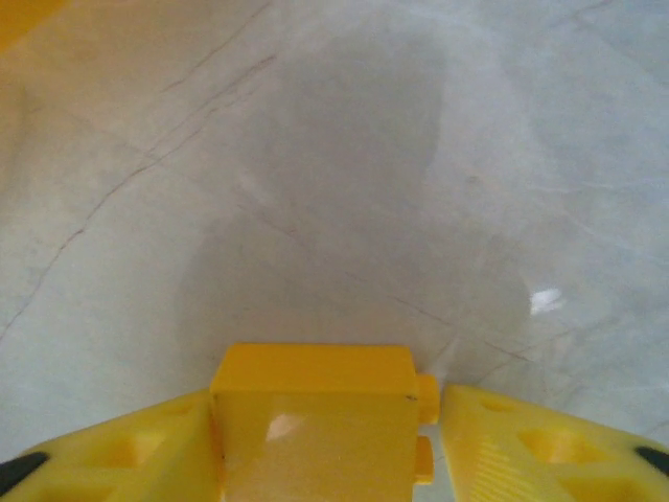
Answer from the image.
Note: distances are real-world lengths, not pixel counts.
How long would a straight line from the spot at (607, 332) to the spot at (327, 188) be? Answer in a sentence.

I get 6.3 cm.

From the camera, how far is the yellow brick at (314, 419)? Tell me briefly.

Maybe 7.6 cm.

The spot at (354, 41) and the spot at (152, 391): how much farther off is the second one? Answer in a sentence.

I'd say 2.6 cm.

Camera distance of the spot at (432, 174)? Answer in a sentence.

Its depth is about 7.4 cm.

